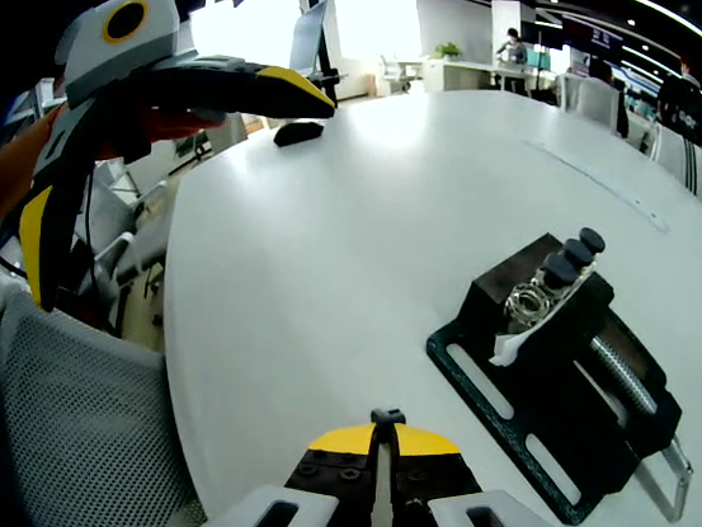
<question>Find the distance between the spot at pixel x=583, y=262 and the camera.
[1] 10.3 in
[2] 2.4 in
[3] 6.4 in
[4] 3.9 in</question>
<answer>[4]</answer>
<question>Which one is less deep in the scene, the spot at pixel x=382, y=346 or the spot at pixel x=315, y=186?
[1] the spot at pixel x=315, y=186
[2] the spot at pixel x=382, y=346</question>
<answer>[2]</answer>
<question>Which is nearest the camera out of the spot at pixel x=262, y=299 and the spot at pixel x=588, y=282?
[1] the spot at pixel x=588, y=282
[2] the spot at pixel x=262, y=299</question>
<answer>[1]</answer>
